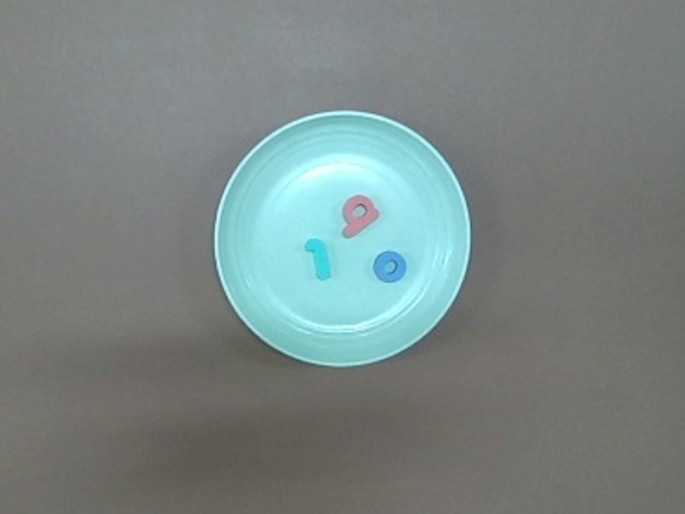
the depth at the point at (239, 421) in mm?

584 mm

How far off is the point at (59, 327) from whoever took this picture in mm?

559 mm

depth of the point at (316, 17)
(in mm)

557 mm

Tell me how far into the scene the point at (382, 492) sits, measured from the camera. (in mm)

604 mm

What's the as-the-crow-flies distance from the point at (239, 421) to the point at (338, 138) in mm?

244 mm

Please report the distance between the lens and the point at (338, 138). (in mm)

556 mm

